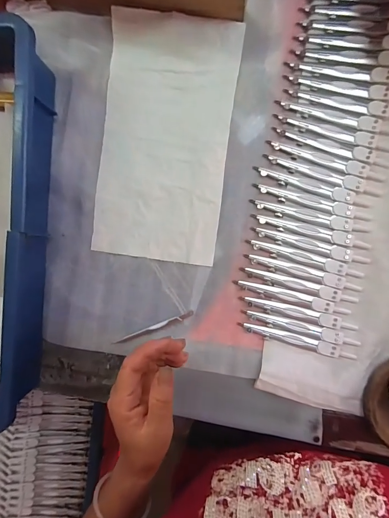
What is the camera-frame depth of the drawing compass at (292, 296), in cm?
33.8
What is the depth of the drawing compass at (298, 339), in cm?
33.8
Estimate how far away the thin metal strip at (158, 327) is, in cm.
36.4
